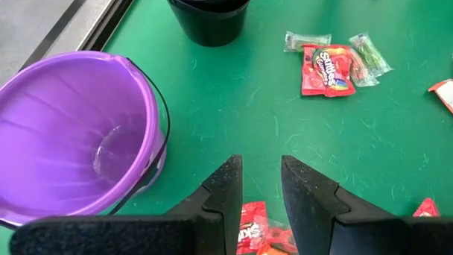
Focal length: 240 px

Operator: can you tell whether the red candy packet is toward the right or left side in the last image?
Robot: right
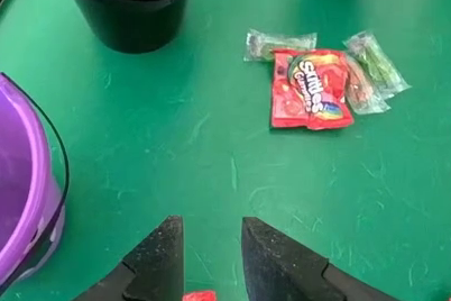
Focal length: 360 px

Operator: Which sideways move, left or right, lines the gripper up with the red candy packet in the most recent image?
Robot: right
